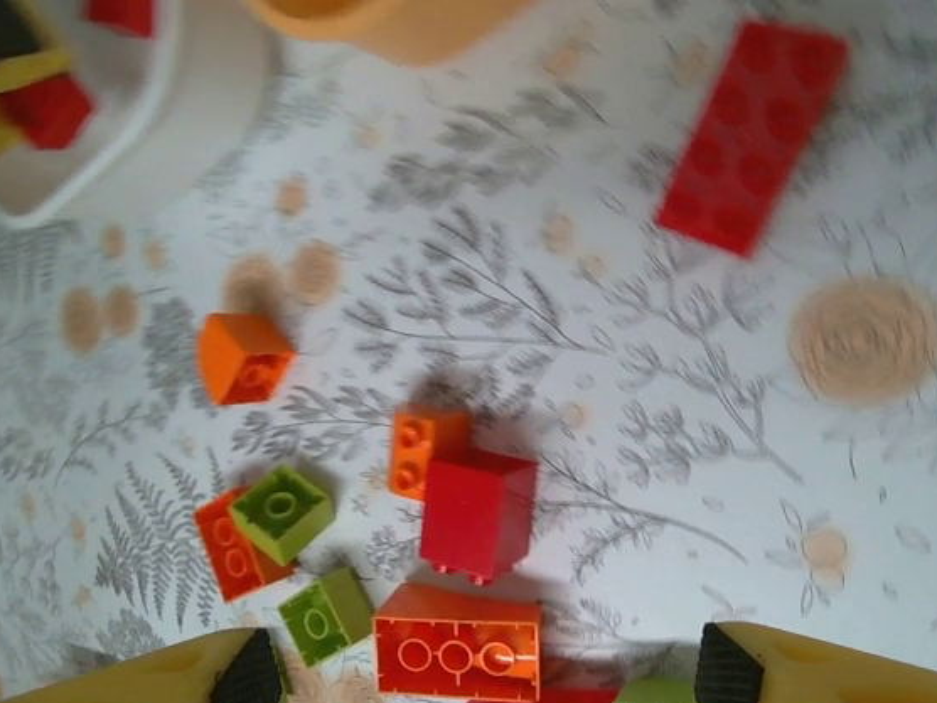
Operator: Could you estimate how far the green brick located at (x=282, y=513) is from the fingertips of the gripper? Round it.
Robot: Something like 23 cm.
Operator: How much space is there between your fingertips and the red lego located at (x=781, y=76)? Round it.
Robot: Around 18 cm, I'd say.
